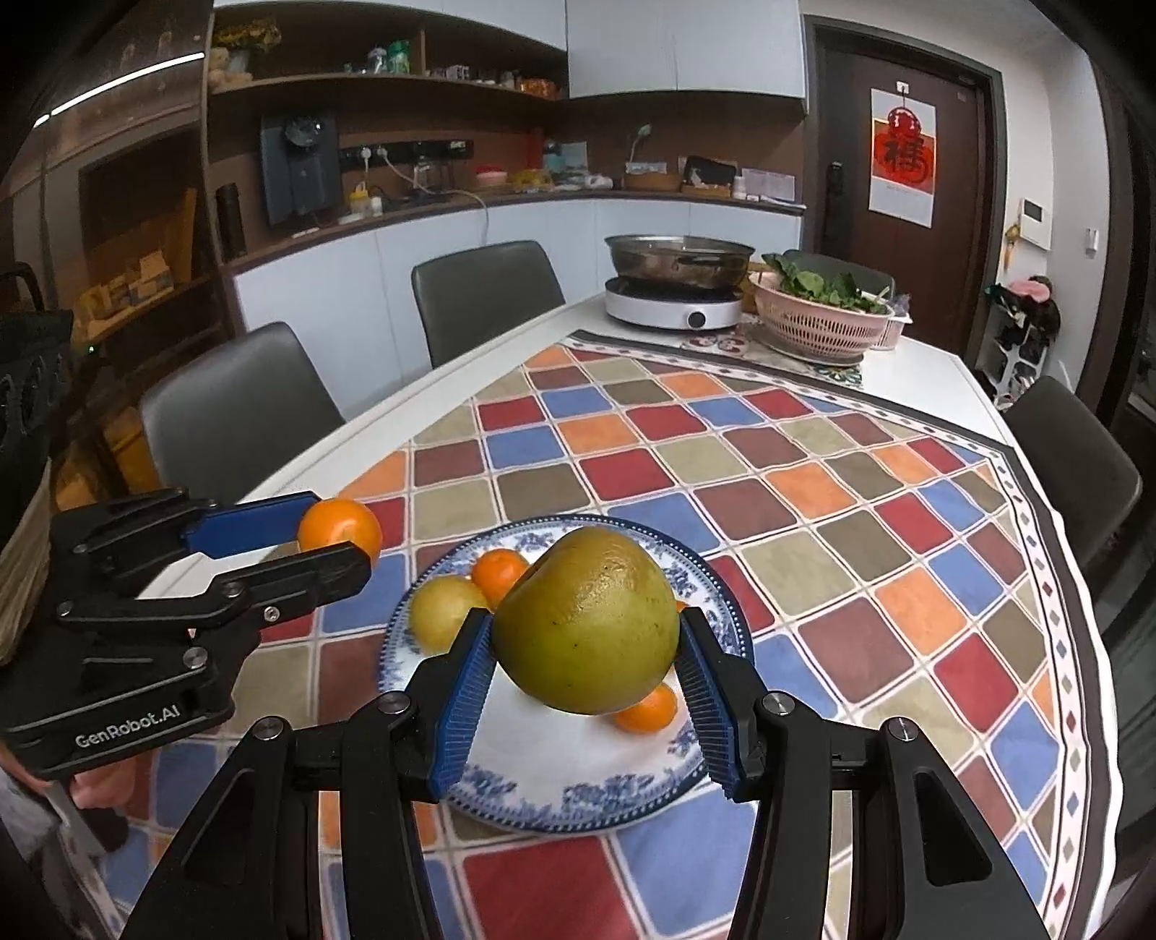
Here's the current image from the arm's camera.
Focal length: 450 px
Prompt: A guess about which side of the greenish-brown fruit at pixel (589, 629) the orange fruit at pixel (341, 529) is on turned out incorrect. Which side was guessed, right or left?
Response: Right.

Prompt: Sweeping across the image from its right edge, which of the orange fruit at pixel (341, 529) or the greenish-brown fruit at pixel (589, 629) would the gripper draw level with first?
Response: The greenish-brown fruit.

